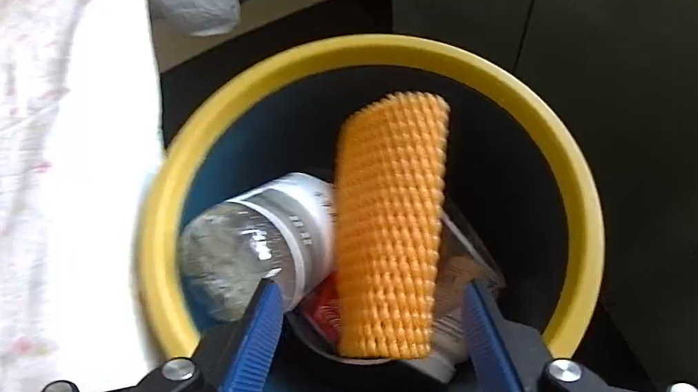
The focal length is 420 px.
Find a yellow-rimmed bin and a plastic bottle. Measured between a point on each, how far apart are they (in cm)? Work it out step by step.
Yellow-rimmed bin: pixel (518, 173), depth ≈ 23.7 cm
Plastic bottle: pixel (273, 232), depth ≈ 19.1 cm
Offset in the image plane ≈ 13.4 cm
Depth offset = 23.7 − 19.1 = 4.6 cm
Distance = √(offset in the image plane² + depth offset²) = √(13.4² + 4.6²) = 14.2 cm
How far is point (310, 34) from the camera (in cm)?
115.5
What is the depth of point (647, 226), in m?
0.513
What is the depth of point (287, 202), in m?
0.217
